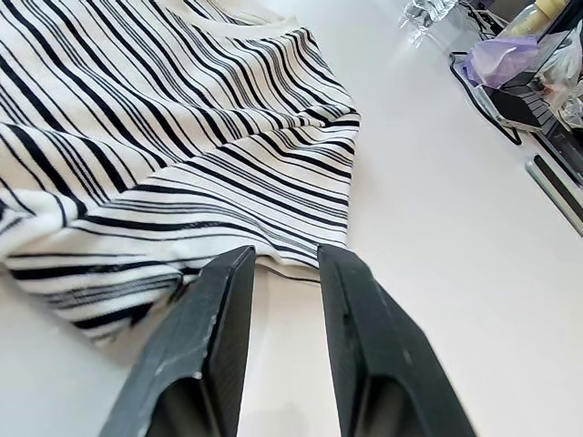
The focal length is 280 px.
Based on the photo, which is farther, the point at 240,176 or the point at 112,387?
the point at 240,176

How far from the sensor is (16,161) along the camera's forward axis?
11.1 centimetres

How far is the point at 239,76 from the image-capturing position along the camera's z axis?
20.5 cm

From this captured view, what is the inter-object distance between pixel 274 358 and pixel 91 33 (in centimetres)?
21.7

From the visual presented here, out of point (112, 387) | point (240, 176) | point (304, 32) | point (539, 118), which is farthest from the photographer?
point (539, 118)

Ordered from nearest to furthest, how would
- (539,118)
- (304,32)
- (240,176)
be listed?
(240,176), (304,32), (539,118)

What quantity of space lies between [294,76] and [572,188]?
504mm

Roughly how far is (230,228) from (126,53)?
135 mm

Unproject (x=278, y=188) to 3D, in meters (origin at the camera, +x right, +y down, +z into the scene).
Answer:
(-0.008, -0.030, 0.173)

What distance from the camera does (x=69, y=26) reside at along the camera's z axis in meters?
0.16

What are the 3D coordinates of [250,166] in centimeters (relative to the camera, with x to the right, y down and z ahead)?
(-2.4, -4.3, 17.1)

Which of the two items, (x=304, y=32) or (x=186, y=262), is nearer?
(x=186, y=262)

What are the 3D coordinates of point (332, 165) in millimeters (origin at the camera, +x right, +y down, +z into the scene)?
(31, -51, 200)

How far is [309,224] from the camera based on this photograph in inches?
6.70

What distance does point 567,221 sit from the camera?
0.37 metres

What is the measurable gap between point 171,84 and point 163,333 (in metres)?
0.17

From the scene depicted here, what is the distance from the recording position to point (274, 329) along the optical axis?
0.13 metres

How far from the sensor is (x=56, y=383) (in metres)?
0.09

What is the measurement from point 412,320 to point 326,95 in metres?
0.23

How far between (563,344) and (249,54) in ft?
1.17

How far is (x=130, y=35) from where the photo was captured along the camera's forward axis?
181 millimetres

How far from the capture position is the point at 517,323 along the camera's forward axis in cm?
21.6
